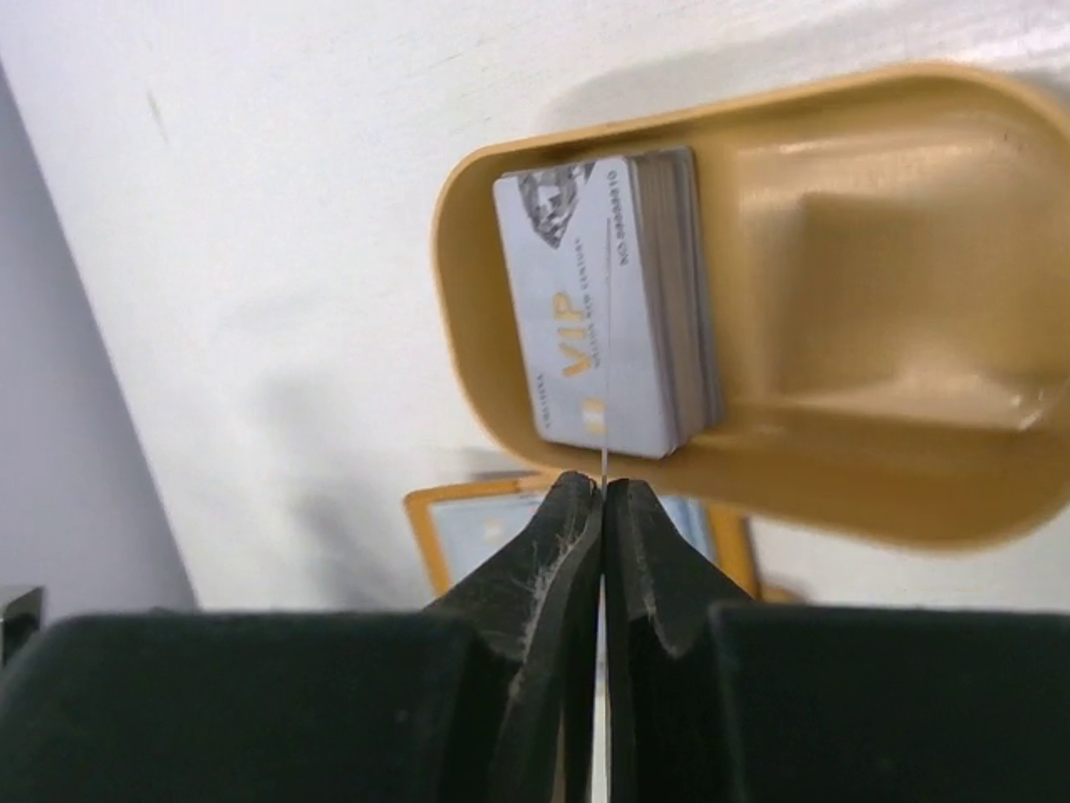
Q: With x increasing rightward, is the step dx from the orange tray near (915, 213) to the image centre positive?
A: no
Q: Trimming one side off the image so that the orange tray near (915, 213) stays in, which side goes, the left or right?
A: left
